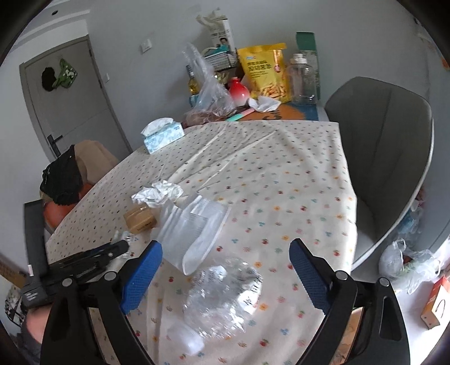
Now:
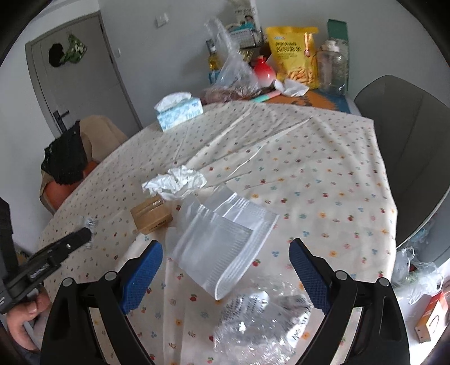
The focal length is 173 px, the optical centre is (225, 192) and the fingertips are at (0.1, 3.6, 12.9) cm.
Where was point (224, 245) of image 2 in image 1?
[190, 232]
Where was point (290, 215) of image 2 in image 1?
[249, 211]
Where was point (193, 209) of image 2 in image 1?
[169, 210]
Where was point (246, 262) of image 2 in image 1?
[208, 246]
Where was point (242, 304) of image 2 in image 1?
[204, 277]
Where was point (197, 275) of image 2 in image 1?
[171, 257]
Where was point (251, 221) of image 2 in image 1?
[211, 213]
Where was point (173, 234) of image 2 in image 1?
[156, 232]
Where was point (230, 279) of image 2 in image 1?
[195, 258]
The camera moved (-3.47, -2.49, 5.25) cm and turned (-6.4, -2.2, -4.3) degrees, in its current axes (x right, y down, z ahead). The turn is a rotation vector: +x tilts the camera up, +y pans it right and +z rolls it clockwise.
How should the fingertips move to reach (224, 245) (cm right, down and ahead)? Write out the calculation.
Same point in image 1: (190, 232)
Lens distortion: small
With the camera's turn undone = (190, 232) rotated by (6.4, 2.2, 4.3) degrees = (195, 209)
Parallax in y = 209 - 245 = -36 px
Pixels from centre = 209 - 192 = 17 px
Depth = (focal length * move down - pixels from centre * move ahead) / parallax = (173 * (-2.49) - 17 * 5.25) / (-36) = (-430.77 - 89.25) / (-36) = -520.02 / (-36) = 14.4 cm
Right of the camera = (x - centre x) * depth / focal length = (224 - 225) * 14.4 / 173 = -0.1 cm
Down from the camera = (y - centre y) * depth / focal length = (245 - 192) * 14.4 / 173 = 4.4 cm
Offset = (right, down, depth) - fingertips = (-0.1, 4.4, 14.4) - (0.1, 3.6, 12.9) = (-0.2, 0.8, 1.5) cm
Would closing now pinch that exact spot? maybe
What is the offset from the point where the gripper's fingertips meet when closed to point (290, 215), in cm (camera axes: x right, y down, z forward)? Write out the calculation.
Same point in image 1: (249, 211)
Lens distortion: too large to triangulate
Estimated depth: about 19.2 cm
Right of the camera: about 7.7 cm
Down from the camera: about 2.7 cm
Offset = (right, down, depth) - fingertips = (7.7, 2.7, 19.2) - (0.1, 3.6, 12.9) = (7.6, -0.9, 6.3) cm
Would closing now pinch that exact spot? no
